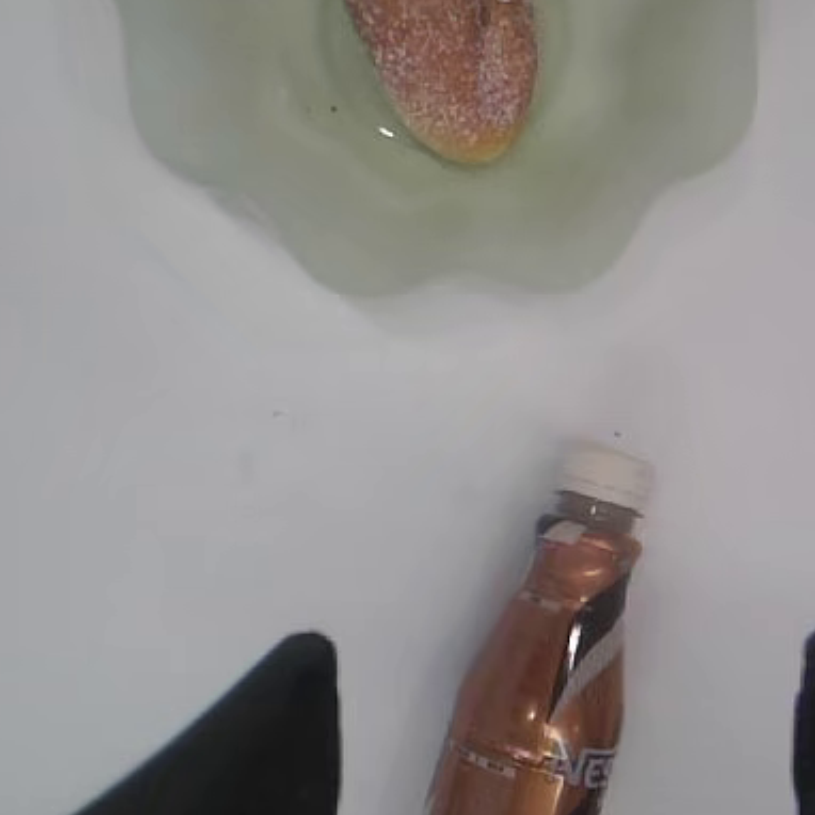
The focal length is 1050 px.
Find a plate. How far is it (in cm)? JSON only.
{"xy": [254, 90], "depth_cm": 37.4}
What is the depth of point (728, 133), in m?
0.352
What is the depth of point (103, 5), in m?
0.384
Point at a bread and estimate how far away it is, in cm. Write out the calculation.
Position in the image: (453, 50)
Opposite edges: (372, 58), (536, 58)
Apparent size = 536 - 372 = 164 px
Physical size ≈ 5.4 cm
Distance = focal length × physical size / apparent size = 1050 × 5.4 / 164 = 34.6 cm
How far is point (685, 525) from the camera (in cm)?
39.6
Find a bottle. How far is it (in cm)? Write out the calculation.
Position in the image: (519, 784)
Opposite edges: (466, 677), (620, 720)
Apparent size = √((620 - 466)² + (720 - 677)²) = 160 px
Physical size ≈ 5.3 cm
Distance = focal length × physical size / apparent size = 1050 × 5.3 / 160 = 34.8 cm
